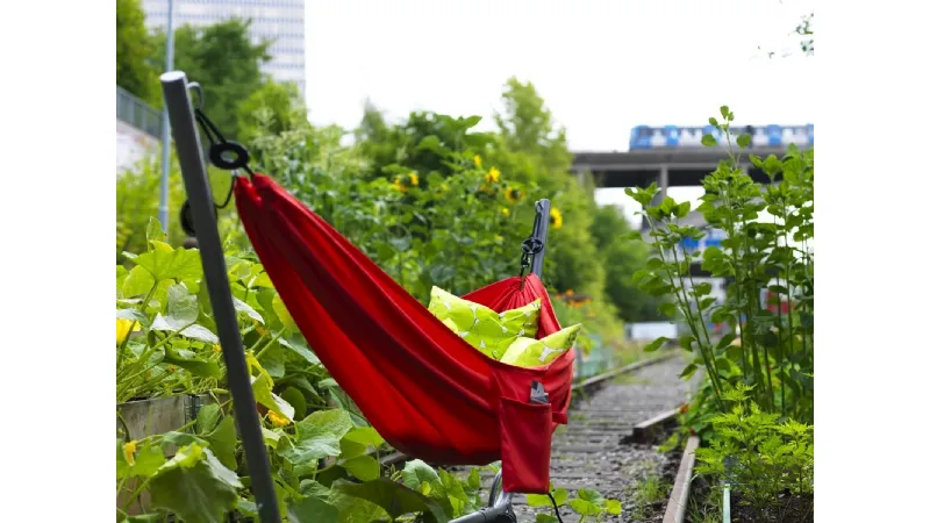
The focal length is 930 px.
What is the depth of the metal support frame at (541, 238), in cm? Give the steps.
Endpoints: (544, 198), (535, 275)
Physical span ≈ 23.1 cm
Span in pixels = √((544 - 535)² + (275 - 198)²) = 78 px
Depth = focal length × physical span / span in pixels = 930 × 23.1 / 78 = 275.4 cm
